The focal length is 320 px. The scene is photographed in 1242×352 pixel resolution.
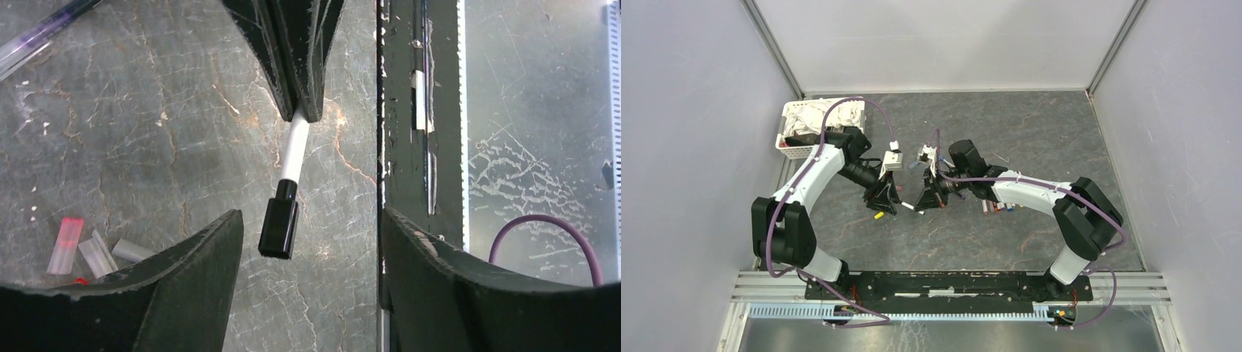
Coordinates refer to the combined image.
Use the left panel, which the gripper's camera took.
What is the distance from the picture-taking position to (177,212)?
0.261 meters

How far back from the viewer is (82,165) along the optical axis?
9.28 inches

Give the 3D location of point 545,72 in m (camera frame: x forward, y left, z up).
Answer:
(0.462, -0.339, 0.154)

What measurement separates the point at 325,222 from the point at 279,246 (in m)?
0.191

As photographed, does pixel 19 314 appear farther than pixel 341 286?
No

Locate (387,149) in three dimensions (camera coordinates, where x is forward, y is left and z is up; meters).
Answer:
(0.347, -0.079, 0.030)

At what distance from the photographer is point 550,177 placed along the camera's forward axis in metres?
0.455

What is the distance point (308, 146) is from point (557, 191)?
39.6 centimetres

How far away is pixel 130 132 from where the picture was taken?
0.250 m

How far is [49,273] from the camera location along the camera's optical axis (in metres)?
0.225

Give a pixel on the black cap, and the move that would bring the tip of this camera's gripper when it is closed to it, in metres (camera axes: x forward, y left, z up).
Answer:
(279, 228), offset (-0.021, 0.013, -0.002)

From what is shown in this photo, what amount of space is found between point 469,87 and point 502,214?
170 millimetres

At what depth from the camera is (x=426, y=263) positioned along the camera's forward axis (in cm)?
8.7

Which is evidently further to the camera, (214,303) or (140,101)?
(140,101)

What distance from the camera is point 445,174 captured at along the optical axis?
0.374 meters

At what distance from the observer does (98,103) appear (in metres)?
0.242

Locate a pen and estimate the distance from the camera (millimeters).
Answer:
(45, 33), 230 millimeters

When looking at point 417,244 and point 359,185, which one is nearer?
point 417,244

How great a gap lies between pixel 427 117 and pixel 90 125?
0.330m
